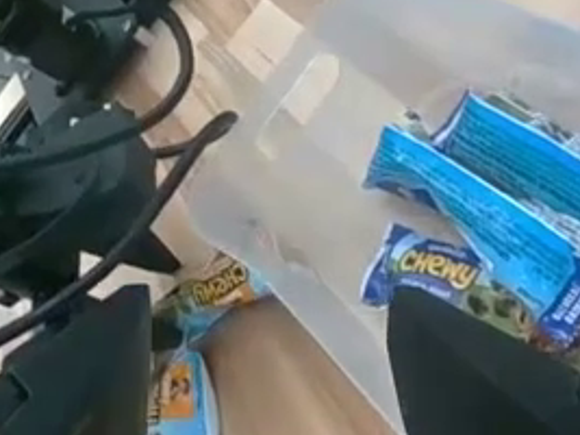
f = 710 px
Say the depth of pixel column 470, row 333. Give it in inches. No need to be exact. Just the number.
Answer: 4
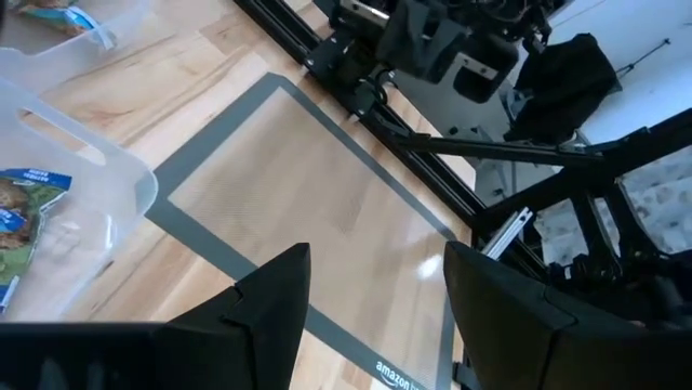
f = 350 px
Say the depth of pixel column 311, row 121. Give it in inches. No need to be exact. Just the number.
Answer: 20
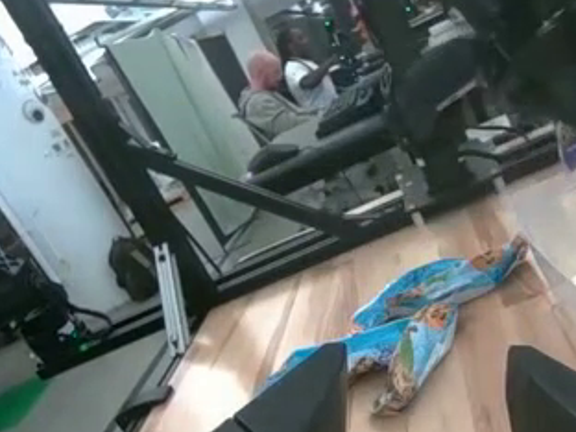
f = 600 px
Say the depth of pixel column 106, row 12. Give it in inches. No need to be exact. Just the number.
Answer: 168
